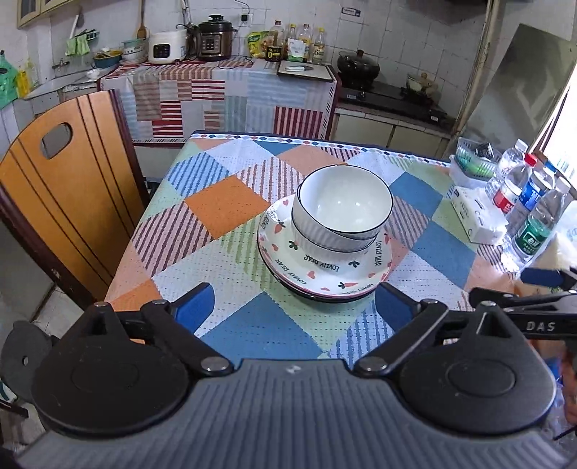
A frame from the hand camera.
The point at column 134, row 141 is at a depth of 1.376 meters.
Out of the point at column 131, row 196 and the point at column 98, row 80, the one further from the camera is the point at column 98, row 80.
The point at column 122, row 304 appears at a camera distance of 0.309 meters.
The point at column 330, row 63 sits 1.482 meters from the camera.
